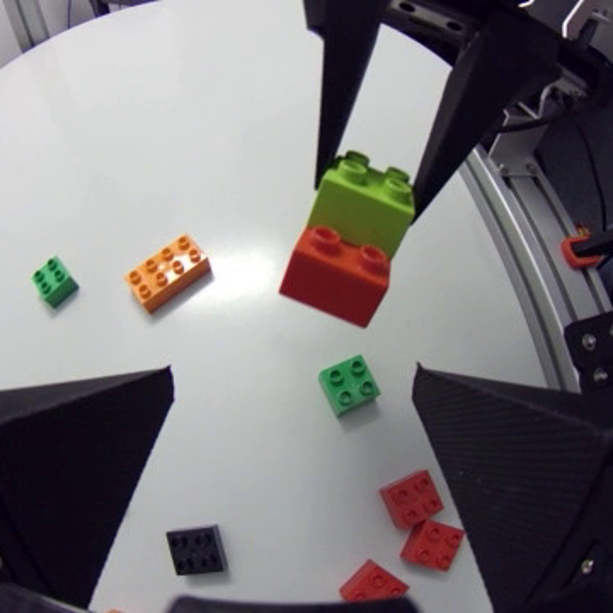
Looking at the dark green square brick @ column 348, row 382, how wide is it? 3.2 centimeters.
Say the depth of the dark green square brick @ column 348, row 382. 24.8 centimeters.
